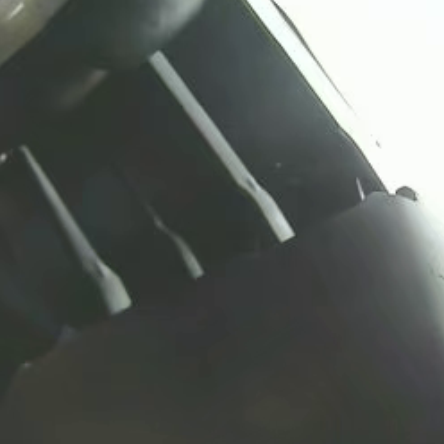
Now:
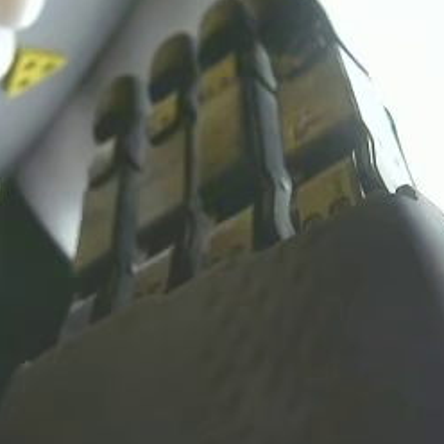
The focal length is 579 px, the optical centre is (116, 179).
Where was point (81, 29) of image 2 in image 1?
out of view
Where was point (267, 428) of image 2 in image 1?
on the gripper
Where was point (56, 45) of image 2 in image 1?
out of view
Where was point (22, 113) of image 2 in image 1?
out of view
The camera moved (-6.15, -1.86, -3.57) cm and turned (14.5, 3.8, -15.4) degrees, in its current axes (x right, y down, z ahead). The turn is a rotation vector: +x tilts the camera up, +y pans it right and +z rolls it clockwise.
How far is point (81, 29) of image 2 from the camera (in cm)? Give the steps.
In image 1: out of view, so can't triangulate
Depth ≈ 41.7 cm
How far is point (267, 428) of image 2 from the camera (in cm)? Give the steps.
In image 1: it moves with the camera, so can't triangulate
Depth ≈ 6.0 cm
